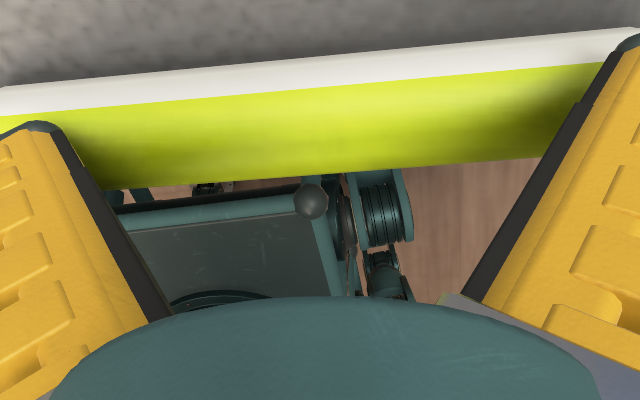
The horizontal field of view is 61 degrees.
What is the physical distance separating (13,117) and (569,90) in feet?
0.397

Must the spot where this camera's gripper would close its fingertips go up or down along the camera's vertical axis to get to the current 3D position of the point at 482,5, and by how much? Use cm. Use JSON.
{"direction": "up", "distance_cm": 3.2}

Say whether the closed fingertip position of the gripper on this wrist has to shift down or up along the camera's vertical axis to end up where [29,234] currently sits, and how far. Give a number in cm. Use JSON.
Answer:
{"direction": "down", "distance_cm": 1.8}

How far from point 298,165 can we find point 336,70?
0.075 ft

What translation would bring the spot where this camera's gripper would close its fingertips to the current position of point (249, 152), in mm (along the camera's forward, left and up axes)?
(4, 18, -1)

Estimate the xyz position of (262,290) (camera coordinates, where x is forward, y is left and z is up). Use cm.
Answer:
(60.4, 6.4, -10.0)

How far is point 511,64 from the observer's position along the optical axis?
0.375ft

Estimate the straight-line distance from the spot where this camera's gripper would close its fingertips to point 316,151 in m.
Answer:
0.005

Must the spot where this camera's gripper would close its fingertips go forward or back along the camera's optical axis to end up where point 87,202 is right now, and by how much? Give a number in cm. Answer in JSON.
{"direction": "back", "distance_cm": 2.4}

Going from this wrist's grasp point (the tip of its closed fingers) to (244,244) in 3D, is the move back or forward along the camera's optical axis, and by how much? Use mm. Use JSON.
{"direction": "forward", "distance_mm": 432}

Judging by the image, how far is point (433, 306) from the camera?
48 mm

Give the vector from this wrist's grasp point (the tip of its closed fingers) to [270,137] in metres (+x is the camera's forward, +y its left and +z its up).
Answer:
(0.002, 0.013, 0.002)

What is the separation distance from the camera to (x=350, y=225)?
2.068 ft

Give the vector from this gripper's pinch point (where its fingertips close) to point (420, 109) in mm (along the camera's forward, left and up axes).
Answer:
(-2, -19, 7)

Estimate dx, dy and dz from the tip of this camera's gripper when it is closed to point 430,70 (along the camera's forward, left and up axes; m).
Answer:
(-0.002, -0.022, 0.015)

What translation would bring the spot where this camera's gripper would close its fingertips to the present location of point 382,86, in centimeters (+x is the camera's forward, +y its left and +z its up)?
(-0.2, -1.1, 1.2)

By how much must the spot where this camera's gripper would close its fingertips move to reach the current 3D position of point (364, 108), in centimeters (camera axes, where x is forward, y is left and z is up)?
(-0.1, -0.8, 0.7)

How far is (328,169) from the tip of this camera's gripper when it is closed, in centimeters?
1.1

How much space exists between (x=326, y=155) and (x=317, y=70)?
0.061 ft

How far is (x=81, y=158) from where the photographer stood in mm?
124
